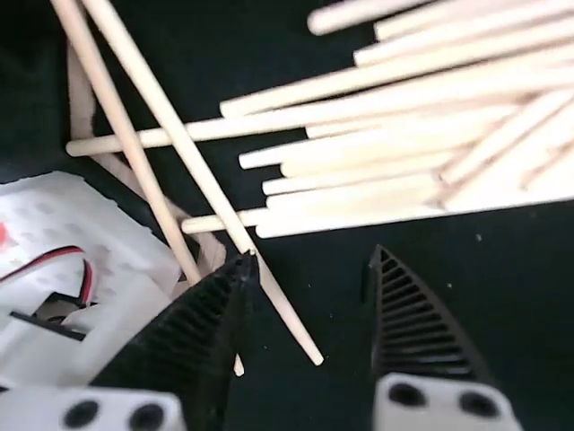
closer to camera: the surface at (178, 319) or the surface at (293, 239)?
surface at (178, 319)

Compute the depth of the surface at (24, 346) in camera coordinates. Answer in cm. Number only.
12.3

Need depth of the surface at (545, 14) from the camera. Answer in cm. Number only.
11.0

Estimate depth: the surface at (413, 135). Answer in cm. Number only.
12.6

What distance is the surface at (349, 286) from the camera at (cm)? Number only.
16.1

